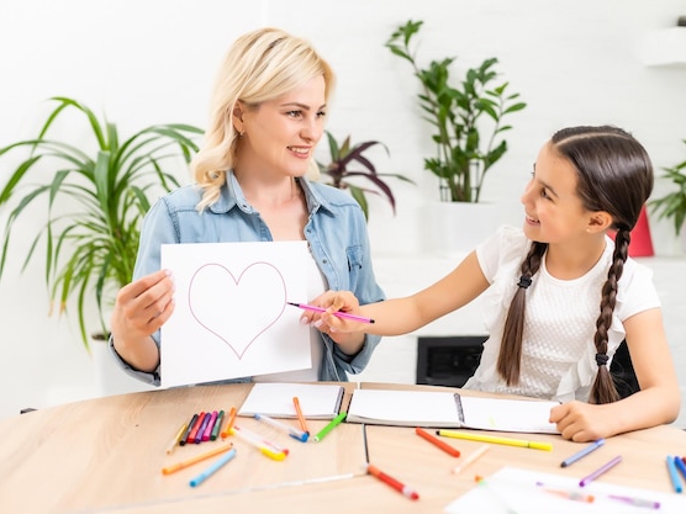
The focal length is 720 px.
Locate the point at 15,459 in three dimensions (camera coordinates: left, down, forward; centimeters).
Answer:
(44, 27, 97)

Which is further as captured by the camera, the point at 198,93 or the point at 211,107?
the point at 198,93

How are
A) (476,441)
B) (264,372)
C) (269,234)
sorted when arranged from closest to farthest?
1. (476,441)
2. (264,372)
3. (269,234)

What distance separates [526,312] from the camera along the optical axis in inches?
58.8

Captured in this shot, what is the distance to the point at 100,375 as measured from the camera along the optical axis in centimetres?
233

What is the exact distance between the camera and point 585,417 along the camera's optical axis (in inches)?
42.3

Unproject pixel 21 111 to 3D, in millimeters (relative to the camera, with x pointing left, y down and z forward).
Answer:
(1093, -495, 2453)

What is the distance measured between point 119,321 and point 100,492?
0.38 m

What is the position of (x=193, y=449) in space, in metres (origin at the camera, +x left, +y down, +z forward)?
(0.21, 0.27, 1.00)

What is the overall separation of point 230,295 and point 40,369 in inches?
63.8

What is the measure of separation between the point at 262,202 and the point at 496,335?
1.93 feet

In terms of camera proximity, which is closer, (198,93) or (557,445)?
(557,445)

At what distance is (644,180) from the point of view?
54.1 inches

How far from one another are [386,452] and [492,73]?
183 cm

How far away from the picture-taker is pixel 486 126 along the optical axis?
2789 mm

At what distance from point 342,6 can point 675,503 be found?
219cm

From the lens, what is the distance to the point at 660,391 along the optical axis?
3.97 feet

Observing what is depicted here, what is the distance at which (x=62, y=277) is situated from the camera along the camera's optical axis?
2427mm

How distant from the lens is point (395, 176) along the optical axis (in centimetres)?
269

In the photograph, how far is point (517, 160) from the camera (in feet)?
9.32

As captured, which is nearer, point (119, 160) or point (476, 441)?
point (476, 441)

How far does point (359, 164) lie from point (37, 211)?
3.79 ft

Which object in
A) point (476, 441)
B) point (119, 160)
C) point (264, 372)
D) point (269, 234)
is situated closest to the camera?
point (476, 441)
